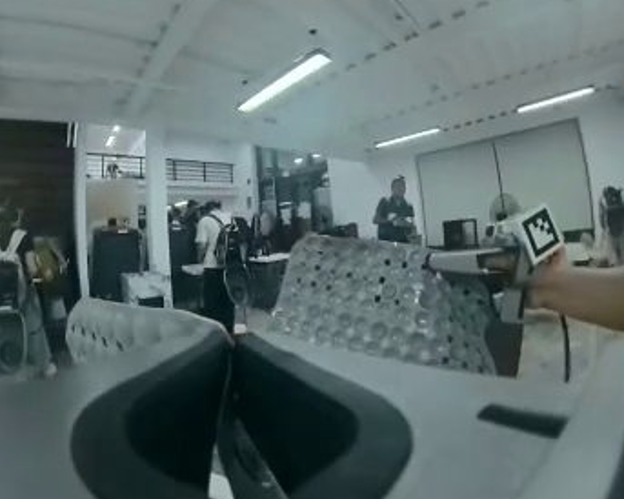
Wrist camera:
Please tell me the depth of the point at <0, 190> as seen from the camera. Reply in plain English.
Answer: From the viewpoint of this photo, the point at <0, 190> is 2.13 metres away.
Please tell me the depth of the point at <381, 61> as seen from the camera. Reply in plain English.
Answer: From the viewpoint of this photo, the point at <381, 61> is 2.54 metres away.
Please tell me the depth of the point at <277, 188> as seen from the camera. Reply in plain English.
Answer: From the viewpoint of this photo, the point at <277, 188> is 4.99 metres away.
